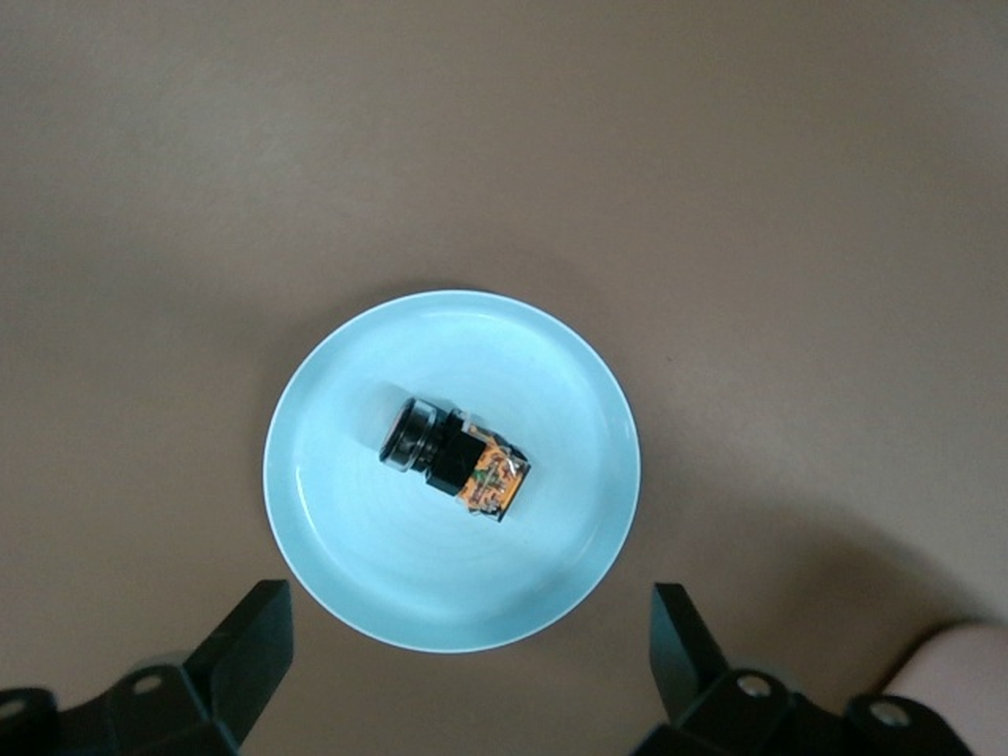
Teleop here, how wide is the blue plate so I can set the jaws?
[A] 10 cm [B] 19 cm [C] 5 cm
[B] 19 cm
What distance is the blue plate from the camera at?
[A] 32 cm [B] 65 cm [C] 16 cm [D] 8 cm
[A] 32 cm
